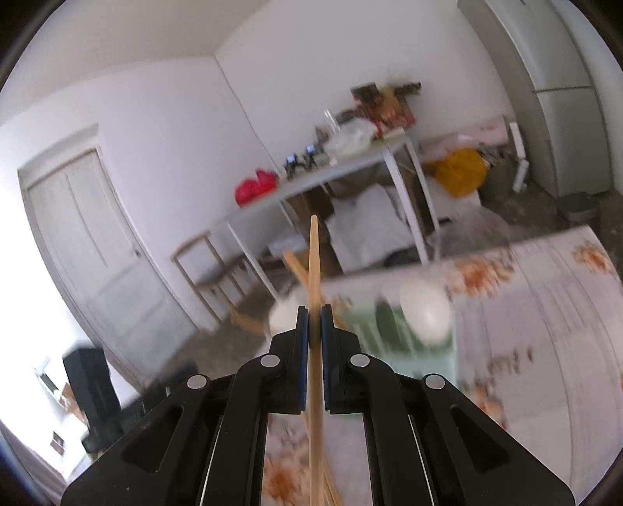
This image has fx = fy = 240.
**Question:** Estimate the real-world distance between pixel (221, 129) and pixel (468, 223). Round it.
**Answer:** 2.3 m.

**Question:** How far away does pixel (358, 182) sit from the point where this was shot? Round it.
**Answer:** 1.9 m.

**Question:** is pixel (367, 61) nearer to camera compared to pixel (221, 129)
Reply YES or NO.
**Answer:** YES.

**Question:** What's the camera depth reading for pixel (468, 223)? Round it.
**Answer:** 1.1 m.

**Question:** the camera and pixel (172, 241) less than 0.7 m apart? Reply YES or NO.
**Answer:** NO.

